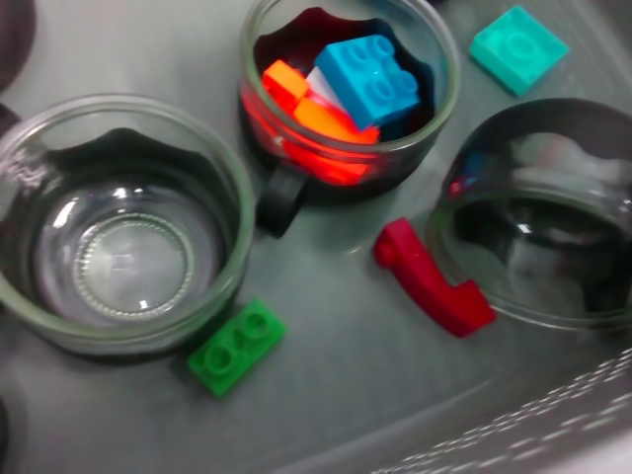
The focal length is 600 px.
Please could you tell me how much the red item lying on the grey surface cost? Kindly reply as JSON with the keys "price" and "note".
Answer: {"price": null, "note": "The photo can't show what the red item cost."}
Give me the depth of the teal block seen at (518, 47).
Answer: 27.2cm
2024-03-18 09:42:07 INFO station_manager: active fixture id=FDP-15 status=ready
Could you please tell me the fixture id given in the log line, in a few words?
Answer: The id is FDP-15.
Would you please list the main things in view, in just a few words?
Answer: Clear cups, colourful toy bricks, a curved red piece
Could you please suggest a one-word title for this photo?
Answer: Playthings
